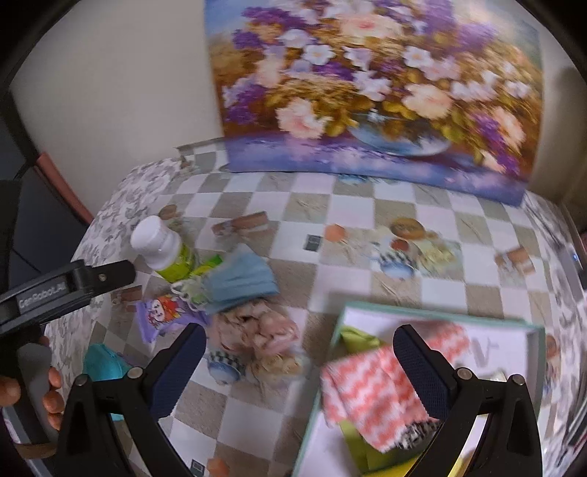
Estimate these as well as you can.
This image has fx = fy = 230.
viewer distance to pixel x=187, y=221 (inches): 14.6
distance from camera to pixel x=121, y=135 (inches): 19.1
camera-to-pixel x=113, y=273 distance (inches): 4.5
